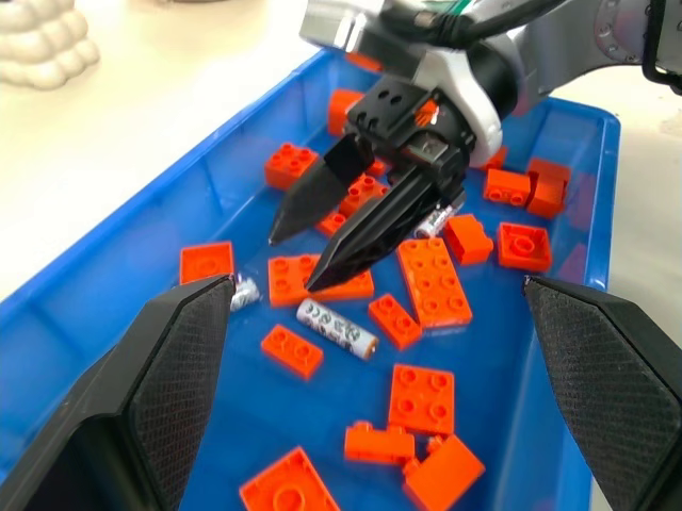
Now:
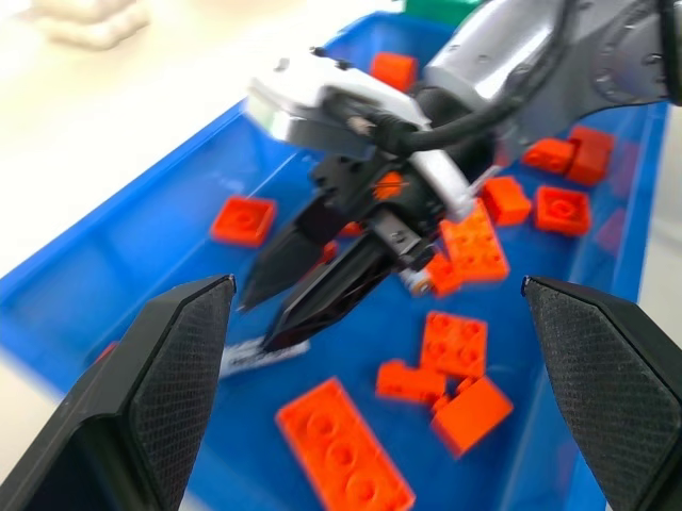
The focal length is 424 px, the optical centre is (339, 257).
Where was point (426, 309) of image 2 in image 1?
[391, 364]
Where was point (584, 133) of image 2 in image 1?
[541, 166]
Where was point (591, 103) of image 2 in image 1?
moved
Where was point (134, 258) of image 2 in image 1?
[80, 326]
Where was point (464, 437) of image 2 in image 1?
[436, 503]
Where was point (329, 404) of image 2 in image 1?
[296, 475]
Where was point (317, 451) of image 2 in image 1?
out of view
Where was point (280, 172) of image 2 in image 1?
[239, 218]
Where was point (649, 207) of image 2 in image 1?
[606, 248]
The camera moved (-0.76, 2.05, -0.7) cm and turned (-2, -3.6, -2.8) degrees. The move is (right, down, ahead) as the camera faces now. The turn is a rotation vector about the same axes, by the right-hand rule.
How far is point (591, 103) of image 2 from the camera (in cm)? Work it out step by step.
Same point in image 1: it moved, so can't triangulate
Depth by eye ≈ 17.5 cm
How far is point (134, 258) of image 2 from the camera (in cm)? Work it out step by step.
Same point in image 1: (80, 326)
Lens distortion: small
Without the rotation = (80, 326) rotated by (2, 3.6, 2.8) degrees = (114, 297)
Disparity in y = 297 − 258 = 39 px
Pixels from centre = 297 − 257 = 40 px
Depth = (focal length × move down − pixels from centre × move ahead) / disparity = (424 × 2.05 − 40 × (-0.7)) / 39 = (869.2 − (-28)) / 39 = 897.2 / 39 = 23.0 cm
